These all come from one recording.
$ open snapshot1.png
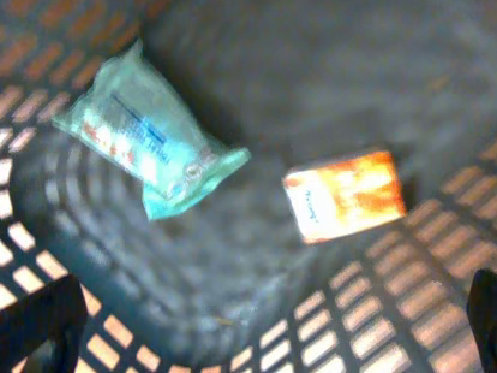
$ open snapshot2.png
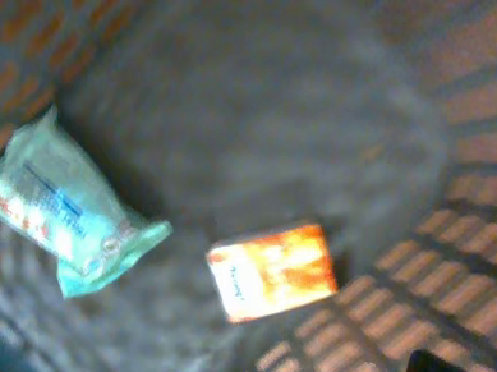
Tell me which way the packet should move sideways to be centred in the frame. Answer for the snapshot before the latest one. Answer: right
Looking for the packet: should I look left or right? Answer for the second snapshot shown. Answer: left
